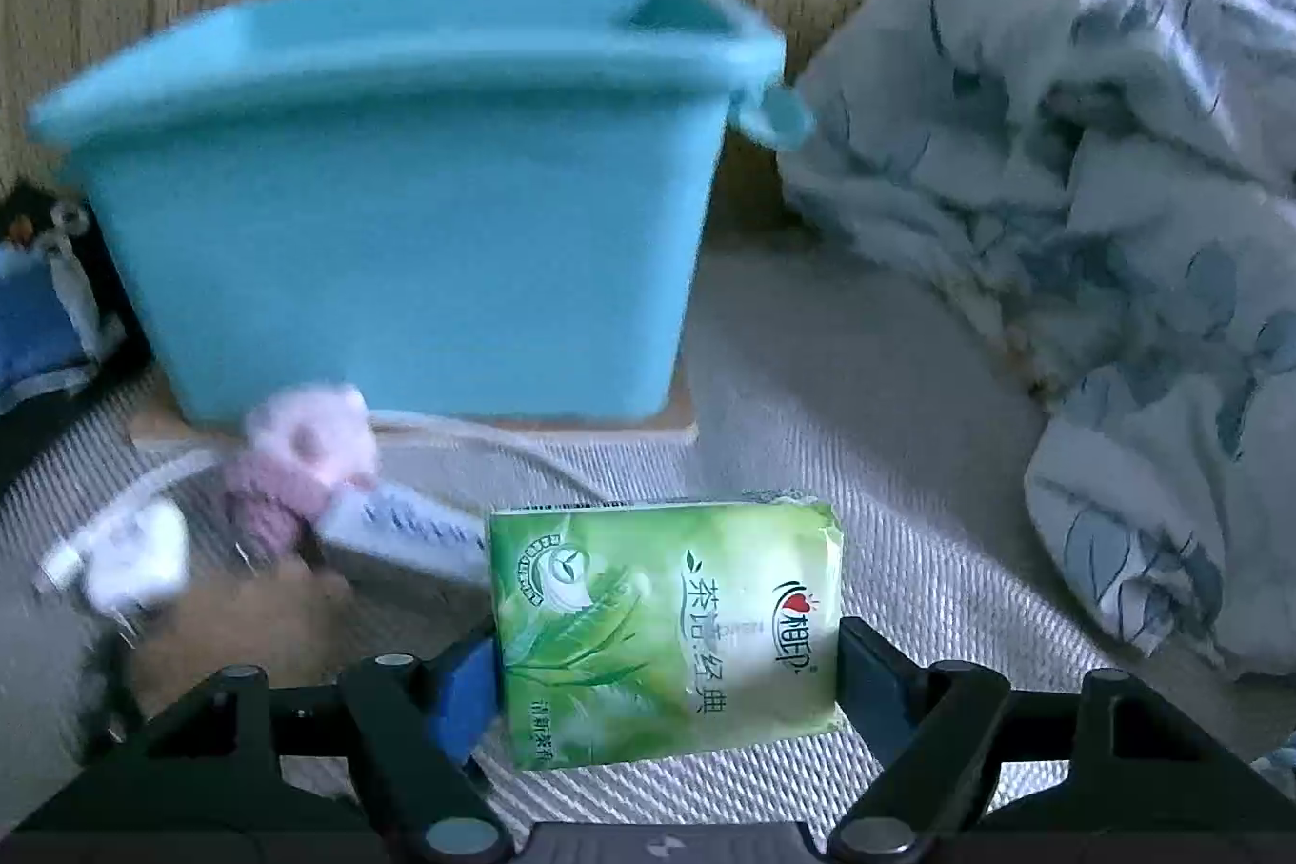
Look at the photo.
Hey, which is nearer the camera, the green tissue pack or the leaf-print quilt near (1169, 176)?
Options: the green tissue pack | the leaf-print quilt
the green tissue pack

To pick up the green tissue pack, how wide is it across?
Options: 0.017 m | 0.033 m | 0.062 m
0.062 m

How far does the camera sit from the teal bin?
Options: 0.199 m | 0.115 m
0.199 m

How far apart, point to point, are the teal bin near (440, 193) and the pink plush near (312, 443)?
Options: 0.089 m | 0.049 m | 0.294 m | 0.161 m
0.089 m

